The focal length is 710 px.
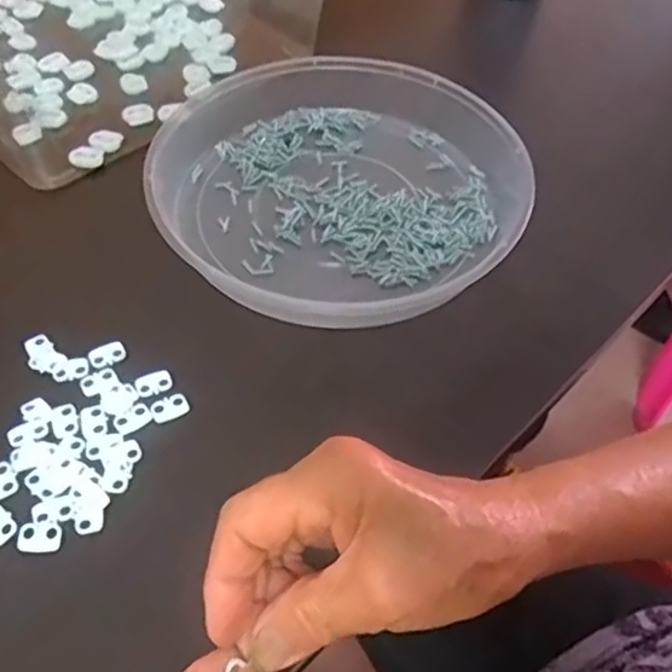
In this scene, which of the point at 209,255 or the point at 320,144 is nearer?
the point at 209,255

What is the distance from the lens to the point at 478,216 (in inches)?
18.19

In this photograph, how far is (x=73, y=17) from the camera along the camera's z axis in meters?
0.608

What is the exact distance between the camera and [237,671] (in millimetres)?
249

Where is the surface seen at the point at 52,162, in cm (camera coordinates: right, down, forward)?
(-19.2, -11.8, 47.9)

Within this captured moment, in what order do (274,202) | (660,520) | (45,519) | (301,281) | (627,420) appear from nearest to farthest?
(660,520)
(45,519)
(301,281)
(274,202)
(627,420)

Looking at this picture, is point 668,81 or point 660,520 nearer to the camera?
point 660,520

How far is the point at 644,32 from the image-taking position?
0.742 metres

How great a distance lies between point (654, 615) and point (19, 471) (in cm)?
39.5

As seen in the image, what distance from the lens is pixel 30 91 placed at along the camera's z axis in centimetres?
52.9

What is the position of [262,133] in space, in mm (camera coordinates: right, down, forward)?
(-53, -146, 511)

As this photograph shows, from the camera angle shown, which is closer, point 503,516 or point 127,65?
point 503,516

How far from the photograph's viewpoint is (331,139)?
0.512m

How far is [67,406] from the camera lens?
0.365 m

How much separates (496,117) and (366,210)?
0.110 meters

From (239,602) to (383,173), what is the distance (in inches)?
12.91

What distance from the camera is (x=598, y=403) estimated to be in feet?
3.994

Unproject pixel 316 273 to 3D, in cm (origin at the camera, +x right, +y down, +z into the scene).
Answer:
(-1.2, -3.8, 43.1)

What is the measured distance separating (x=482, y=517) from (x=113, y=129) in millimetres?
393

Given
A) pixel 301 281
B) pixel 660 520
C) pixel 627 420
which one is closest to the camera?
pixel 660 520

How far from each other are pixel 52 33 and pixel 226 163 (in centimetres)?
23.5

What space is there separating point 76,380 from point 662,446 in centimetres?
28.7

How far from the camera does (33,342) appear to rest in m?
0.390
